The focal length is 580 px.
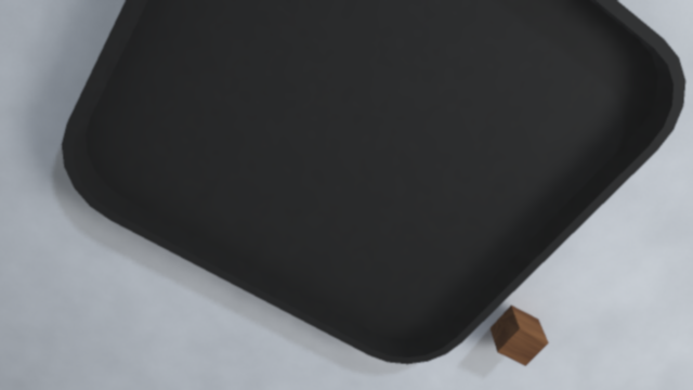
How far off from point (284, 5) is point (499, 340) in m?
0.24

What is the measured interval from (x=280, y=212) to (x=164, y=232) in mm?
68

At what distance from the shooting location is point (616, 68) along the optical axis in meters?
0.30

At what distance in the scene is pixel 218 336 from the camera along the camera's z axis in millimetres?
394

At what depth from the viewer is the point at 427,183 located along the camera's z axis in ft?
1.10

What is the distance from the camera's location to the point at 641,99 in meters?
0.31

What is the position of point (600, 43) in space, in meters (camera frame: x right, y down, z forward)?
(0.129, -0.077, 0.296)

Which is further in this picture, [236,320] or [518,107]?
[236,320]

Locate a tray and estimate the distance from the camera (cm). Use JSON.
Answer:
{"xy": [370, 147], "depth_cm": 32.5}

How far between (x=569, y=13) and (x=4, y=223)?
0.34 metres

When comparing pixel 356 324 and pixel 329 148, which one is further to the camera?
pixel 356 324

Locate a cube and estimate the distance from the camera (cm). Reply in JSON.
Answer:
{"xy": [518, 335], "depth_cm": 36.2}

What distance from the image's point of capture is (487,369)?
406 millimetres

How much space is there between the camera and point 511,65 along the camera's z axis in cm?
30.2

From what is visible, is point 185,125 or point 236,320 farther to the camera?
point 236,320

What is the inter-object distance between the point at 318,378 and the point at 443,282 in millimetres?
118

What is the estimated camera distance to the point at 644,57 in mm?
299

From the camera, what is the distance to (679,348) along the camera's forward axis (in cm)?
39.5

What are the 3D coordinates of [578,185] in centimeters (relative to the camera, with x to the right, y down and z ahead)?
(13.3, -0.5, 33.4)
